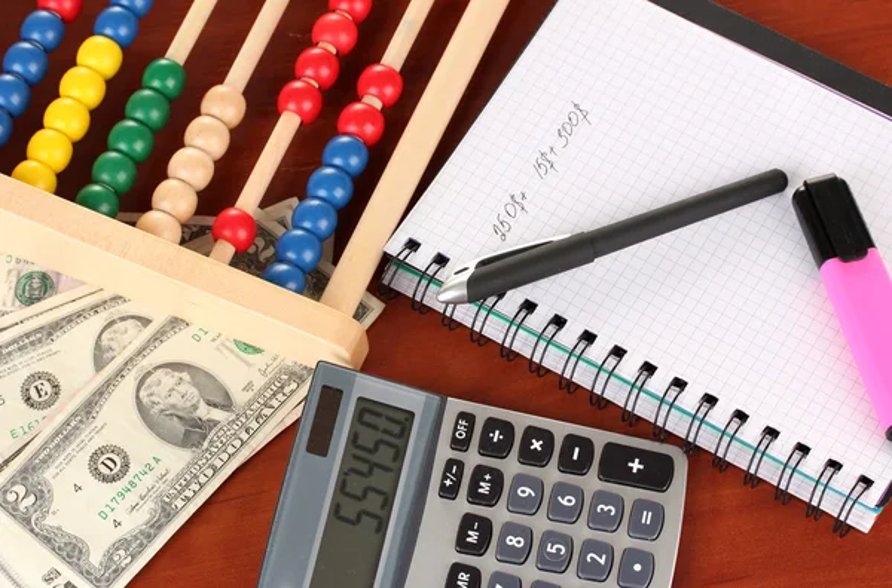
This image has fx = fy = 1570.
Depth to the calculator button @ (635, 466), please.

around 57.3 centimetres

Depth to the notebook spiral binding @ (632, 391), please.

around 58.5 centimetres

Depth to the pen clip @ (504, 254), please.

around 59.0 centimetres

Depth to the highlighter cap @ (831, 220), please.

around 57.9 centimetres

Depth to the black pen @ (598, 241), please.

around 58.3 centimetres

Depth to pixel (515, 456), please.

around 57.6 centimetres

